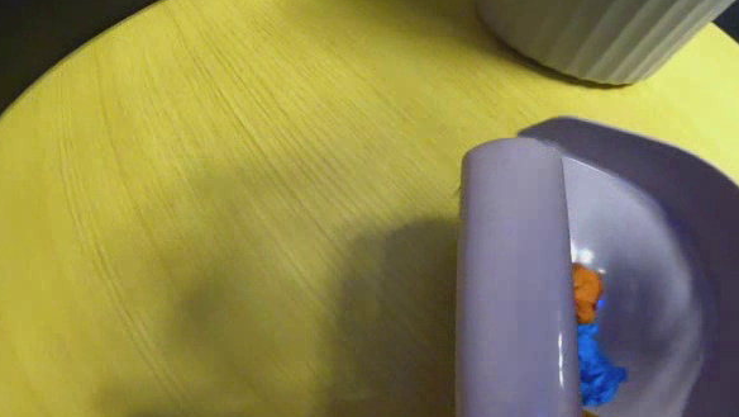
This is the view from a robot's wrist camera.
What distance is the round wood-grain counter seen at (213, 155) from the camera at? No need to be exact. 0.22 m
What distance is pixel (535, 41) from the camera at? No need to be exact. 0.24 m
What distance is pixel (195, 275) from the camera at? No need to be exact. 0.19 m
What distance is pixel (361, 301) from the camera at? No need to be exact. 0.19 m
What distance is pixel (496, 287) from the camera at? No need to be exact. 0.11 m
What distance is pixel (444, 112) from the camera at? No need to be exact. 0.24 m
